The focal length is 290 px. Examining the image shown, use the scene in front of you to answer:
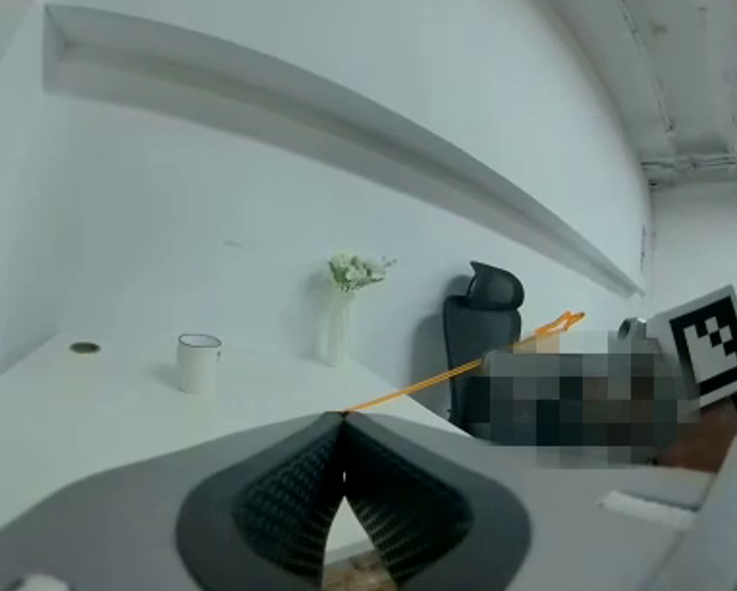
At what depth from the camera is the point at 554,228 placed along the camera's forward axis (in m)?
1.456

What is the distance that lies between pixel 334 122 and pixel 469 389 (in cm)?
93.6

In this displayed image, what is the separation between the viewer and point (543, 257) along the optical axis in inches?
59.41

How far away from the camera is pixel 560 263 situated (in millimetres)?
1651

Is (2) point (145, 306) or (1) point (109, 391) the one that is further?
(2) point (145, 306)

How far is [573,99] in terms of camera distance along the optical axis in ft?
4.551

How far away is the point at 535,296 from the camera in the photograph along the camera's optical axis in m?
1.504

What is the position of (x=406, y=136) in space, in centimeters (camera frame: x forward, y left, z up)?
(80.4, -12.1, 47.9)

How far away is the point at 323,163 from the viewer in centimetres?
75.4

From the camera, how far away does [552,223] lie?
1.376 m

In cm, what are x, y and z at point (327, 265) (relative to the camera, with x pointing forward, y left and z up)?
(81.3, 11.7, 8.4)

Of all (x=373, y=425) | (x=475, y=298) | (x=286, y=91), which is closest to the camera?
(x=373, y=425)

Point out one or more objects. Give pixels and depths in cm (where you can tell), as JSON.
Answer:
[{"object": "stick", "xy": [423, 385]}, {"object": "cup", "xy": [199, 360], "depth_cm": 43.7}]

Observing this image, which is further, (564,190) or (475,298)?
(564,190)

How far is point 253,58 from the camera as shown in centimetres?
49.7

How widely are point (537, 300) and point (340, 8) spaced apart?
1592mm

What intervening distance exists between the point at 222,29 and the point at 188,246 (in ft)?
1.629

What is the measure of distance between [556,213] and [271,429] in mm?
1556
